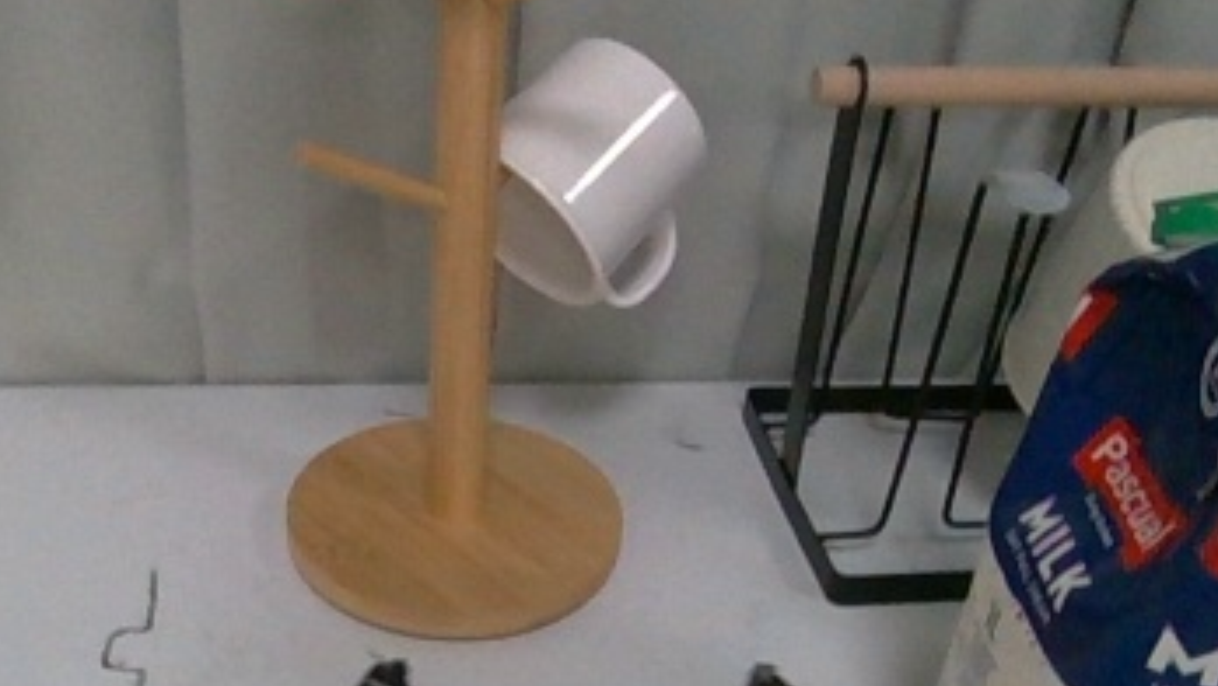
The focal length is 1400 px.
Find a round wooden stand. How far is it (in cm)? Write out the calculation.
Location: (376, 554)
Edge pixels: (288, 530), (621, 530)
Apparent size = 621 - 288 = 333 px
True size ~ 12.3 cm
Distance = focal length * true size / apparent size = 1400 * 12.3 / 333 = 51.7 cm
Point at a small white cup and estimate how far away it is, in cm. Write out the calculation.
Location: (603, 141)
Edge pixels: (557, 300), (627, 47)
Apparent size = sqrt((627 - 557)**2 + (300 - 47)**2) = 263 px
True size ~ 9.1 cm
Distance = focal length * true size / apparent size = 1400 * 9.1 / 263 = 48.4 cm
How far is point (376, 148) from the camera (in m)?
0.539
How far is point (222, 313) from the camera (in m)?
0.587
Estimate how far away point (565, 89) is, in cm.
47.4
